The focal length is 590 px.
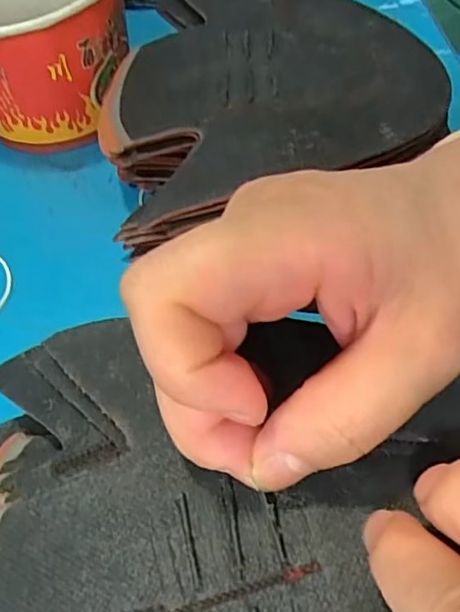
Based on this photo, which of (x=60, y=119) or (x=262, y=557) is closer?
(x=262, y=557)

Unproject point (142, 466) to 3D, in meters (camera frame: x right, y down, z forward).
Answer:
(-0.025, 0.045, 0.165)

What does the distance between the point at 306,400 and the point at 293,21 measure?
10.07 inches

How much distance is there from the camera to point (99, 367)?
0.19m

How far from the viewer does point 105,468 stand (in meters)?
0.17

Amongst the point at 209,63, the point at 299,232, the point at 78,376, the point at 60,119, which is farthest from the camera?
the point at 60,119

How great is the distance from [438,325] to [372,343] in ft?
0.05

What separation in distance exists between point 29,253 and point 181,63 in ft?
0.42

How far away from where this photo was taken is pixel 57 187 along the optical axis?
355 mm

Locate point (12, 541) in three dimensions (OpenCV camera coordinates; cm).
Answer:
(-5.8, 6.3, 15.7)

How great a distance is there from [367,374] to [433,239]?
3.5cm

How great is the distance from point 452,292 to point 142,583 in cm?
10.4

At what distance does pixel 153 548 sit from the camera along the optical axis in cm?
14.9

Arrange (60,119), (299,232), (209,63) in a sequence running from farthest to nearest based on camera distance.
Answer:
(60,119), (209,63), (299,232)

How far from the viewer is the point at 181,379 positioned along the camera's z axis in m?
0.13

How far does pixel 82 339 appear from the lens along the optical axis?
20.3 cm

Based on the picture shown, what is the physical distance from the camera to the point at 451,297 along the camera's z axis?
0.14 m

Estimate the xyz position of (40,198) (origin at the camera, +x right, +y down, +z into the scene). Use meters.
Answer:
(-0.109, -0.062, 0.349)

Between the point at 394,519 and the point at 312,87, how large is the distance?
221mm

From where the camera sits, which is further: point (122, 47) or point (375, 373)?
point (122, 47)

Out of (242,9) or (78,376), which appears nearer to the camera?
(78,376)

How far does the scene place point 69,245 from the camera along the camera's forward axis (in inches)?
12.74

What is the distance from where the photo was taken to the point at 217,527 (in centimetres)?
15.1
